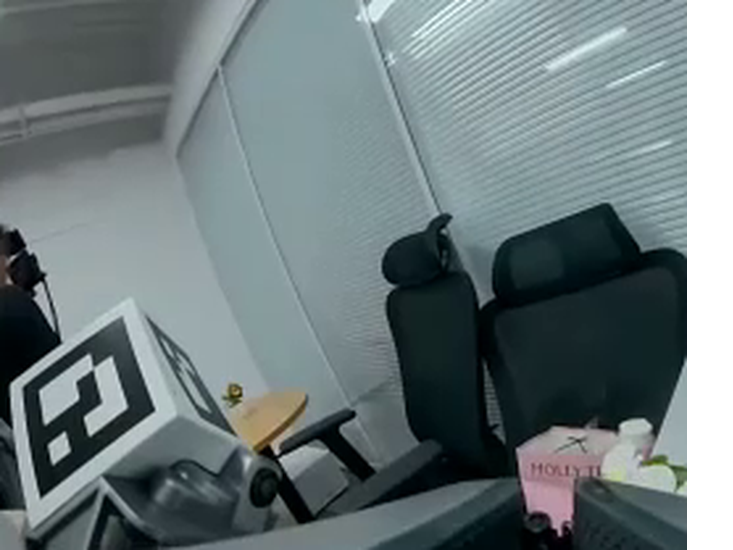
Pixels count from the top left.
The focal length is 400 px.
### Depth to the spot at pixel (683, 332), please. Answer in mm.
554 mm

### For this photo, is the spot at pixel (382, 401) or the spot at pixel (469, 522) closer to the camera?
the spot at pixel (469, 522)

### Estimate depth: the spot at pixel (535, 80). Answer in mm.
819 mm

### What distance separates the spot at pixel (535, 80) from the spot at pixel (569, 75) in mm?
91 mm

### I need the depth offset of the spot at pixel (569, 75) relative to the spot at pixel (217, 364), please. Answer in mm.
-2310 mm

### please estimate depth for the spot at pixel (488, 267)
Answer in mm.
1100 mm

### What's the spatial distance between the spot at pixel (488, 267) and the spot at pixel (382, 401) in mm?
1001 mm

